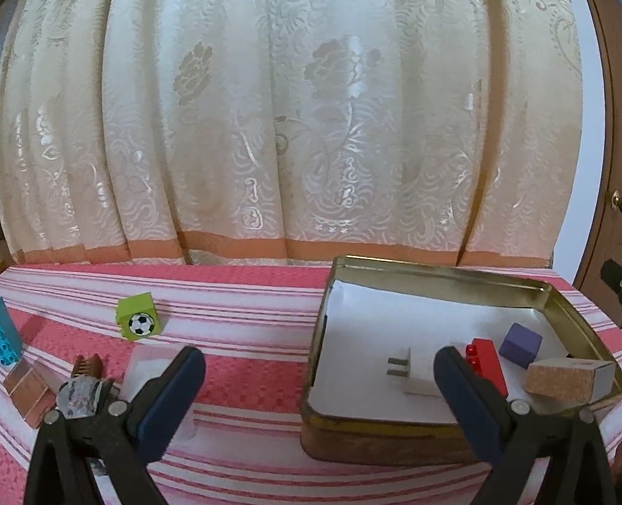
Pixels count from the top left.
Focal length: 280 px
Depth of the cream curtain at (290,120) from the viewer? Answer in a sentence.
The cream curtain at (290,120) sits 31.2cm from the camera.
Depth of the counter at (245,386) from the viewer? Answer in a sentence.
The counter at (245,386) sits 19.0cm from the camera.
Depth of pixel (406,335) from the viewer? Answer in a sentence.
Pixel (406,335) sits 24.2cm from the camera.
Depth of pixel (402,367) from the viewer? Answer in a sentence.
Pixel (402,367) sits 20.0cm from the camera.
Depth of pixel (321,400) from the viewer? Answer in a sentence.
Pixel (321,400) sits 17.4cm from the camera.
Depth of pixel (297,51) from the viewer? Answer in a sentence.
Pixel (297,51) sits 27.1cm from the camera.
